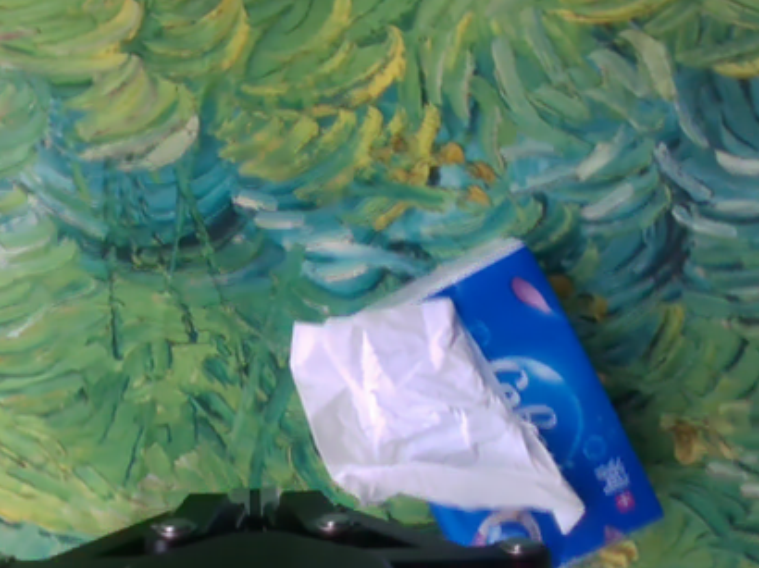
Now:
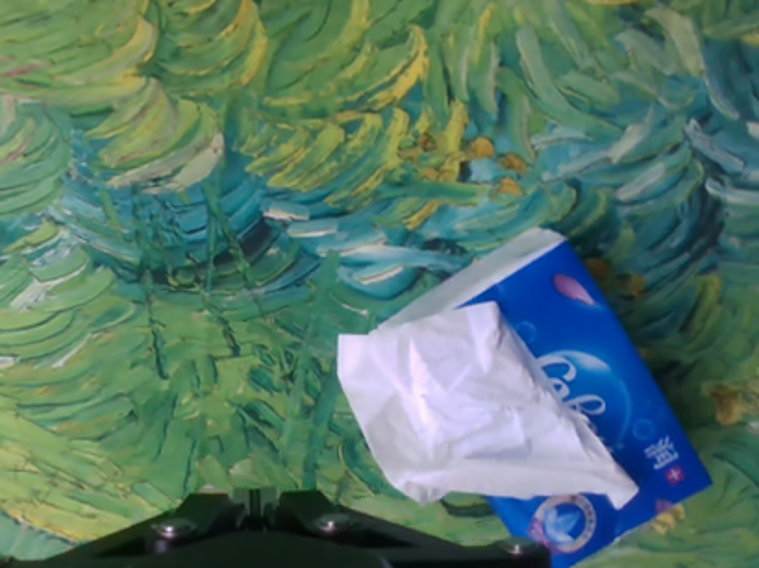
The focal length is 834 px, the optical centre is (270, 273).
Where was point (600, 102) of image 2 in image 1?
[571, 118]
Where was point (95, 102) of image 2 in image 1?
[76, 74]
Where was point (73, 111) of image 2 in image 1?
[53, 81]
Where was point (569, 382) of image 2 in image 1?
[521, 390]
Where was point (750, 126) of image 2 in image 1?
[719, 156]
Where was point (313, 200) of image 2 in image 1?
[282, 191]
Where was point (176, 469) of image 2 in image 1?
[121, 454]
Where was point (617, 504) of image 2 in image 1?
[564, 526]
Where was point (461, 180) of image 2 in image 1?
[430, 184]
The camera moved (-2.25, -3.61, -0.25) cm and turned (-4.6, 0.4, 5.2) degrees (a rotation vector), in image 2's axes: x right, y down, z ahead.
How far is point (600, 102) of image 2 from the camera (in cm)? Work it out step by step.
In image 1: (571, 118)
Lens distortion: small
Without the rotation = (571, 118) rotated by (4.6, -0.4, -5.2) degrees = (552, 21)
Parallax in y = 21 - 102 = -81 px
Pixels from centre = 21 - 273 = -252 px
Depth = (focal length * move down - pixels from centre * move ahead) / parallax = (834 * (-3.61) - (-252) * (-0.25)) / (-81) = (-3010.74 - 63) / (-81) = -3073.74 / (-81) = 37.9 cm
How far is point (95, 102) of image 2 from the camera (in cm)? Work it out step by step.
In image 1: (76, 74)
Lens distortion: small
Without the rotation = (76, 74) rotated by (4.6, -0.4, -5.2) degrees = (45, 21)
Parallax in y = 21 - 102 = -81 px
Pixels from centre = 21 - 273 = -252 px
Depth = (focal length * move down - pixels from centre * move ahead) / parallax = (834 * (-3.61) - (-252) * (-0.25)) / (-81) = (-3010.74 - 63) / (-81) = -3073.74 / (-81) = 37.9 cm
